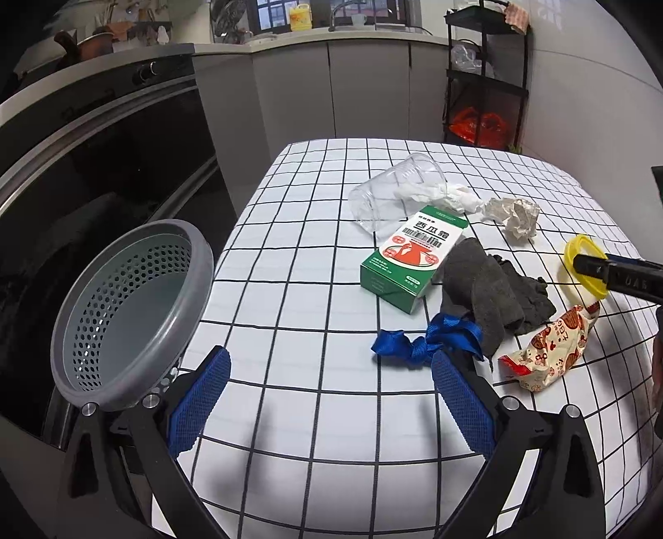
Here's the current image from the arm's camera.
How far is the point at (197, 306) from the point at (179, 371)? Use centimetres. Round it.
Looks like 6 centimetres.
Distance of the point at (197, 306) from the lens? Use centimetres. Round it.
About 20 centimetres from the camera.
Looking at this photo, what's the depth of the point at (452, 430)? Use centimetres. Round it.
13 centimetres.
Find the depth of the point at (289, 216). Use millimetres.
It's roughly 299 millimetres from the lens.
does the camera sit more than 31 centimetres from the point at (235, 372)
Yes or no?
No
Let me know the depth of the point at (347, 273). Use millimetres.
Estimated at 227 millimetres.
